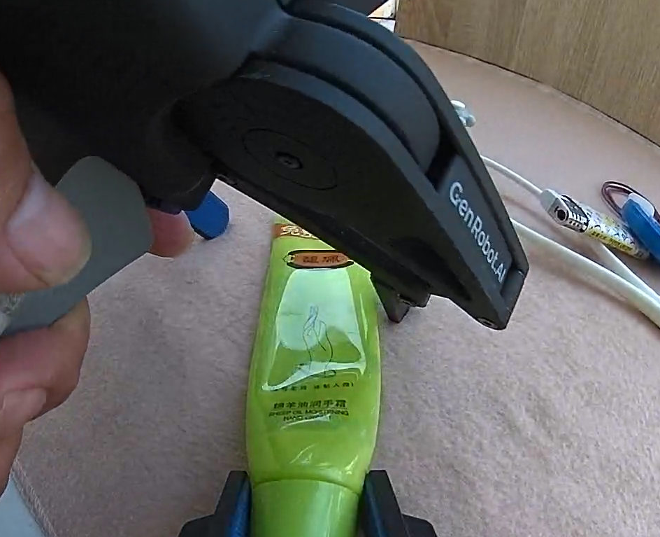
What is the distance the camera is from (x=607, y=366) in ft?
0.52

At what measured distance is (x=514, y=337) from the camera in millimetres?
167

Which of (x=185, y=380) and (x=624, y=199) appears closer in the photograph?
(x=185, y=380)

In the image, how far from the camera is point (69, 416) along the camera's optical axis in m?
0.14

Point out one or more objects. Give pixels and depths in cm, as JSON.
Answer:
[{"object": "tube", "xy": [314, 364], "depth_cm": 13.0}]

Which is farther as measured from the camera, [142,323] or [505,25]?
[505,25]

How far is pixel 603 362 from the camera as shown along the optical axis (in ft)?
0.52

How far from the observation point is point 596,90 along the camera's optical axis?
0.41 meters

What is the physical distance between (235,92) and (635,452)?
0.18 metres

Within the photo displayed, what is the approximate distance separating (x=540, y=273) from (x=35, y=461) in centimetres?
23.6

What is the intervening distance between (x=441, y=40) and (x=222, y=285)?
19.88 inches

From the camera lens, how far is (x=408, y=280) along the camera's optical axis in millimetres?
119

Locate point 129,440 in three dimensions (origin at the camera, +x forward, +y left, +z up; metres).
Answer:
(0.134, 0.072, -0.058)

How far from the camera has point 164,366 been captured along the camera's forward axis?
0.510 ft

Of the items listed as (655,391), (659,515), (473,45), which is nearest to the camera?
(659,515)

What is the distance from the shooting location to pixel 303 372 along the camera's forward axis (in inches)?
5.00

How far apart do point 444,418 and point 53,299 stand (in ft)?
0.41

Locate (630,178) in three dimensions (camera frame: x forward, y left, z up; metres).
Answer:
(0.310, -0.261, 0.096)
